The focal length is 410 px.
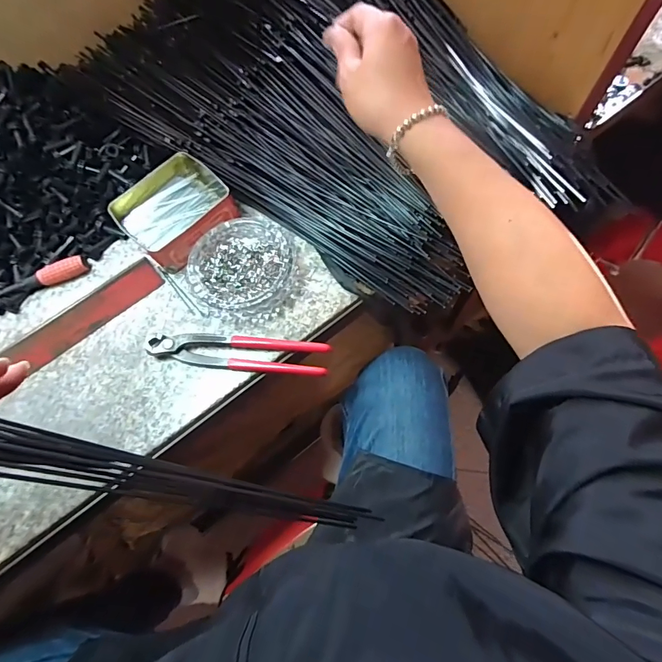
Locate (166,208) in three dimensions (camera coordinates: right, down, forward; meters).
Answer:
(-0.211, -0.157, 0.520)

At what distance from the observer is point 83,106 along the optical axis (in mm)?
585

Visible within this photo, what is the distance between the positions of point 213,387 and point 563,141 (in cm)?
48.8

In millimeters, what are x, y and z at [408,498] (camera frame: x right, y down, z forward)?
(91, 195, 475)

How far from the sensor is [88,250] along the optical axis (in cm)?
51.2

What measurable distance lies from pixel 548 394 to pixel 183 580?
79.1 centimetres

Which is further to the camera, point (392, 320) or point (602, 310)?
point (392, 320)

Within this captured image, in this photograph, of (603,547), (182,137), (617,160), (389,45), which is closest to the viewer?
(603,547)

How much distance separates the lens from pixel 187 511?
1024mm

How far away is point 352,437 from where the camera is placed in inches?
21.01

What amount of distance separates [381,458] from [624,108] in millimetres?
592

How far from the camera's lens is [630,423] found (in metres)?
0.217

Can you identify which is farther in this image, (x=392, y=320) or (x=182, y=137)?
(x=392, y=320)

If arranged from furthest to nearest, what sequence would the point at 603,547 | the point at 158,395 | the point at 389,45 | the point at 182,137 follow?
the point at 182,137 > the point at 158,395 > the point at 389,45 > the point at 603,547

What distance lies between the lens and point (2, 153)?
0.510 m

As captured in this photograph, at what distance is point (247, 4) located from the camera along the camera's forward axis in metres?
0.554

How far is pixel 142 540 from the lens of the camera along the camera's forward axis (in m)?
0.996

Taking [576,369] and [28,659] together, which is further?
[28,659]

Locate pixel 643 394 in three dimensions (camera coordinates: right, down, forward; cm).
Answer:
(17.4, 3.5, 22.6)

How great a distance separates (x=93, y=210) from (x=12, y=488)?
33.7cm

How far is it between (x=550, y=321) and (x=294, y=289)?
295 millimetres

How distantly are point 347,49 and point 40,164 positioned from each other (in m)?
0.440

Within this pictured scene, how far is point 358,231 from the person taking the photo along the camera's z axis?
0.471 meters
